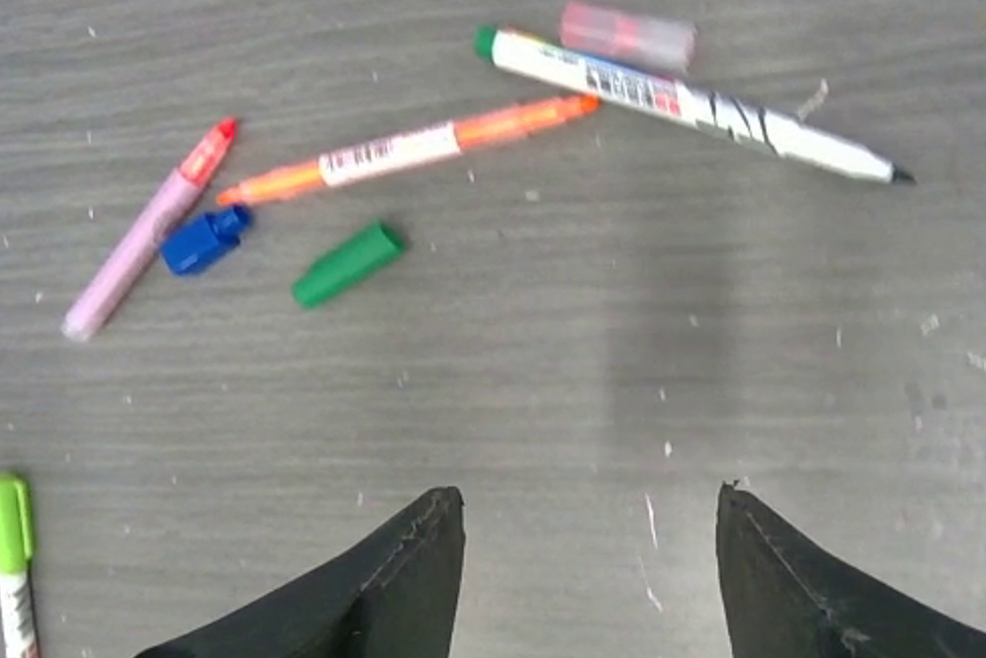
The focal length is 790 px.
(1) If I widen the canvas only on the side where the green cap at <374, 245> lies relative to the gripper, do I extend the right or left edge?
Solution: left
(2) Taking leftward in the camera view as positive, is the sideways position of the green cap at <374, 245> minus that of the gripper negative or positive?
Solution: positive
